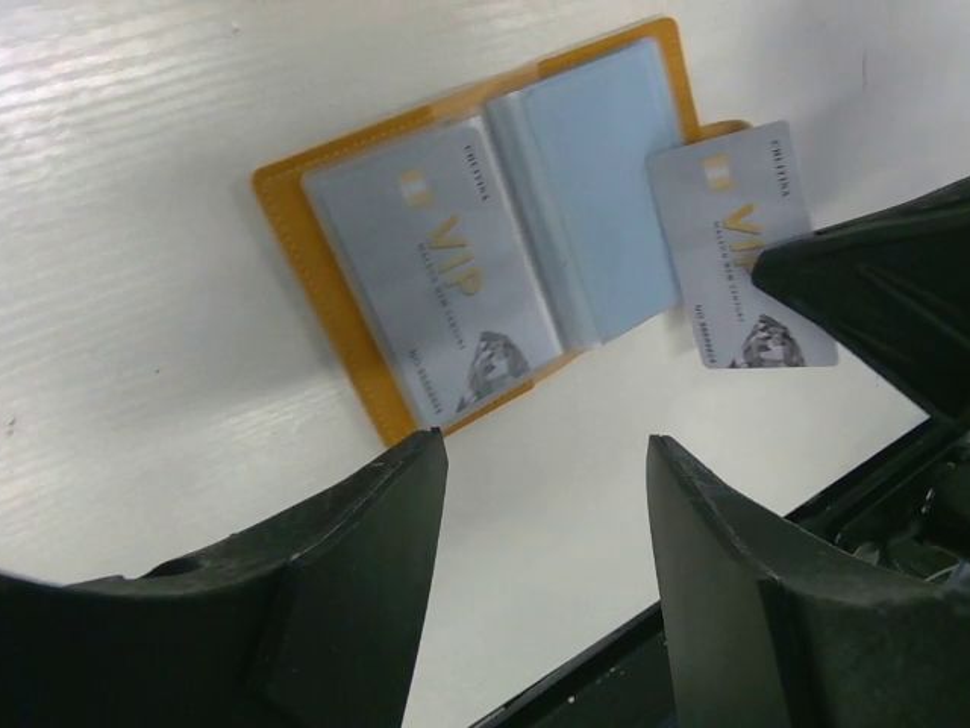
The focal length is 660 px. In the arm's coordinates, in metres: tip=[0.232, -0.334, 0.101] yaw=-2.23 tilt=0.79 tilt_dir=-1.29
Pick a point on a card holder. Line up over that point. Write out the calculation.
Card holder: at (467, 228)
Spot straight below the gripper: (430, 362)
Gap right in the picture: about 0.015 m
Gap up in the picture: about 0.042 m
Picture right, in the arm's axes = (cos(yaw), sin(yaw)) = (cos(-2.23), sin(-2.23)) = (-0.612, -0.790)
Picture up, in the arm's axes = (-sin(yaw), cos(yaw)) = (0.790, -0.612)
Move = gap right * picture right + gap up * picture up = 0.015 * (-0.612, -0.790) + 0.042 * (0.790, -0.612) = (0.024, -0.038) m
Goal = tip + move = (0.232, -0.334) + (0.024, -0.038) = (0.256, -0.372) m
Distance to move = sqrt(0.024^2 + (-0.038)^2) = 0.045 m
Lined up to begin with (within 0.02 m)? 0.045 >= 0.02, so no
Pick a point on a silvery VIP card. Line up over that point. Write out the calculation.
Silvery VIP card: at (726, 181)
Spot straight below the gripper: (430, 362)
Gap right in the picture: about 0.096 m
Gap up in the picture: about 0.058 m
Picture right, in the arm's axes = (cos(yaw), sin(yaw)) = (cos(-2.23), sin(-2.23)) = (-0.612, -0.790)
Picture up, in the arm's axes = (-sin(yaw), cos(yaw)) = (0.790, -0.612)
Move = gap right * picture right + gap up * picture up = 0.096 * (-0.612, -0.790) + 0.058 * (0.790, -0.612) = (-0.013, -0.111) m
Goal = tip + move = (0.232, -0.334) + (-0.013, -0.111) = (0.219, -0.445) m
Distance to move = sqrt((-0.013)^2 + (-0.111)^2) = 0.112 m
Lined up to begin with (within 0.02 m)? 0.112 >= 0.02, so no
